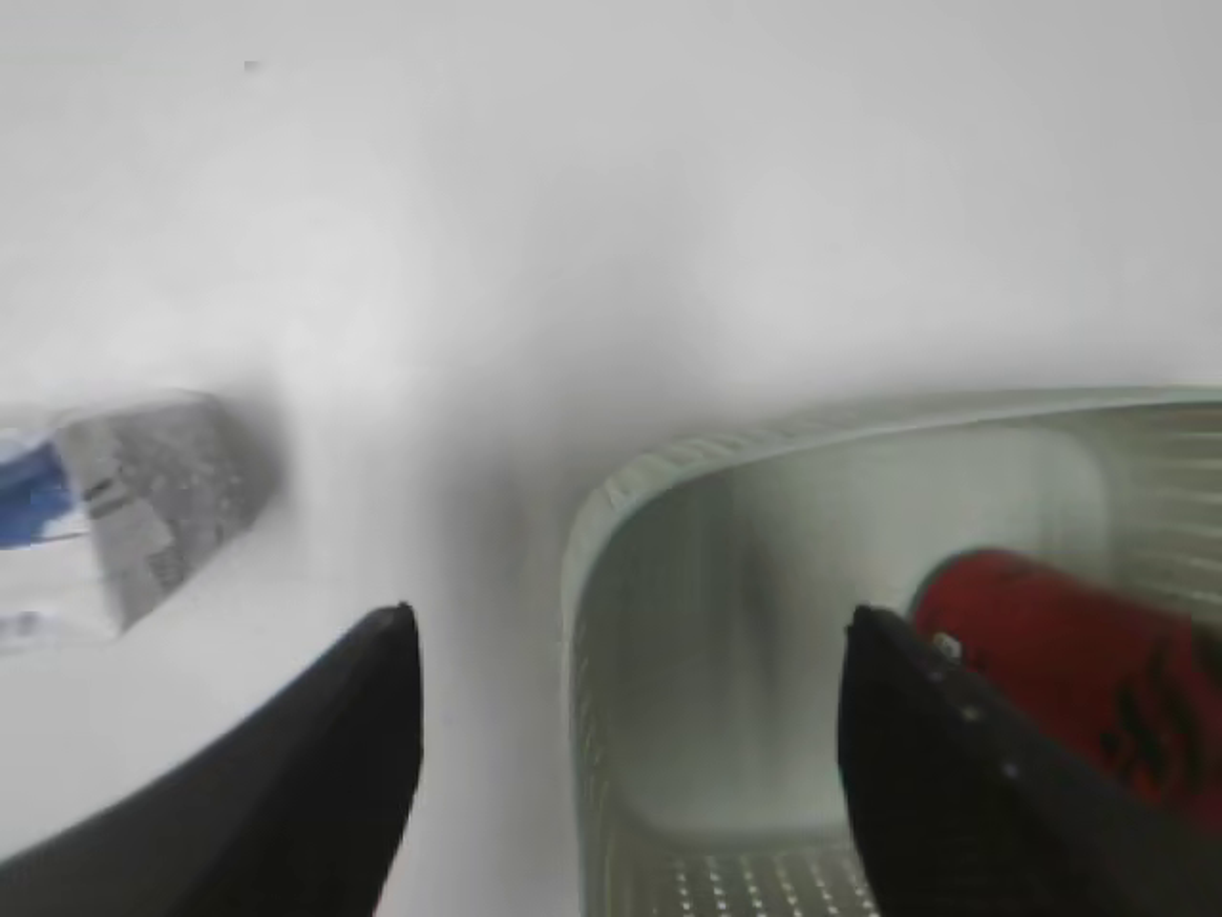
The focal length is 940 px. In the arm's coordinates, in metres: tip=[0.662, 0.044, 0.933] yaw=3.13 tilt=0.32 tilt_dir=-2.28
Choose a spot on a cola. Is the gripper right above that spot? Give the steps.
Cola: at (1072, 648)
Where the gripper would land: (509, 469)
Offset right in the picture ≈ 0.128 m
Offset up in the picture ≈ -0.035 m
Picture right, in the arm's axes = (cos(yaw), sin(yaw)) = (cos(3.13), sin(3.13)) = (-1.000, 0.012)
Picture up, in the arm's axes = (-sin(yaw), cos(yaw)) = (-0.012, -1.000)
Move = offset right · picture right + offset up · picture up = 0.128 · (-1.000, 0.012) + (-0.035) · (-0.012, -1.000) = (-0.128, 0.037) m
Target = tip + move = (0.662, 0.044) + (-0.128, 0.037) = (0.534, 0.081) m
Distance to move = √((-0.128)² + 0.037²) = 0.133 m
Lined up (within 0.02 m)? 0.133 ≥ 0.02, so no
